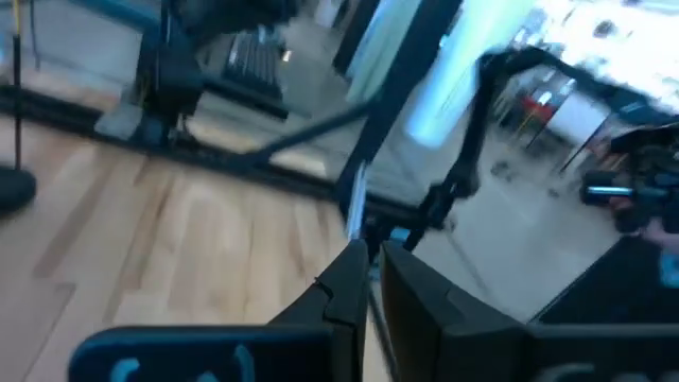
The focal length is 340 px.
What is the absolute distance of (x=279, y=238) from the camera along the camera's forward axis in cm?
58.6

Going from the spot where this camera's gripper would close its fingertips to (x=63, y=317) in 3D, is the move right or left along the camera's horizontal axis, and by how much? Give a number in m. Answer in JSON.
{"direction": "left", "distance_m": 0.288}

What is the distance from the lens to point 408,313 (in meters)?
0.072

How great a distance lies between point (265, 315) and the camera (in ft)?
1.460

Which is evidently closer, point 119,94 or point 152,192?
point 152,192

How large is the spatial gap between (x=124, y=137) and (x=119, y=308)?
0.342 meters

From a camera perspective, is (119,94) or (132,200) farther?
(119,94)

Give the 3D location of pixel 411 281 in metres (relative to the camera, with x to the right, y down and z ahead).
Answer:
(0.015, 0.019, 0.075)

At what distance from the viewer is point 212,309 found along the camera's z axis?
0.419 m

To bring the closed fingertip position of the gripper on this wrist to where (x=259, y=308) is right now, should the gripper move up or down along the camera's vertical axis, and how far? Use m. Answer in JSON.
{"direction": "down", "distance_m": 0.130}

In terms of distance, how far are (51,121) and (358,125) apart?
531mm

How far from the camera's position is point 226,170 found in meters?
0.667

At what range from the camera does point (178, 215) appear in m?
0.522

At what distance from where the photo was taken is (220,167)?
66.0 centimetres

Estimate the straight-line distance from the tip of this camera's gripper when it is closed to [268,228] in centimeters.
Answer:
50.5

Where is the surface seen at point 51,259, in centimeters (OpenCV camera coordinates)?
(-32.6, 7.3, 38.1)

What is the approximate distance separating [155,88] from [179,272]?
279 millimetres

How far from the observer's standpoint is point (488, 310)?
63mm

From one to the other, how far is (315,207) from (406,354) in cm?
64.8

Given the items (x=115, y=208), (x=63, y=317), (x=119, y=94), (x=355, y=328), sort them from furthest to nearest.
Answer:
(x=119, y=94), (x=115, y=208), (x=63, y=317), (x=355, y=328)

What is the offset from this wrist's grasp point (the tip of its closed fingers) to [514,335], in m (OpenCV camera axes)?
(0.009, -0.004, -0.072)

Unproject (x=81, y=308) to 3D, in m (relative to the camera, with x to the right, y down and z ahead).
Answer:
(-0.271, 0.118, 0.352)

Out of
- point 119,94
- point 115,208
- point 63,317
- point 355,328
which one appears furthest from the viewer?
point 119,94

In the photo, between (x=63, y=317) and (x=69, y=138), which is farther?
(x=69, y=138)

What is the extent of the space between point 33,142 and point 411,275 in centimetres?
66.0

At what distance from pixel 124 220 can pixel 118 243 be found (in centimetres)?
4.6

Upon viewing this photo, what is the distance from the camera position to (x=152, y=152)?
1.990 ft
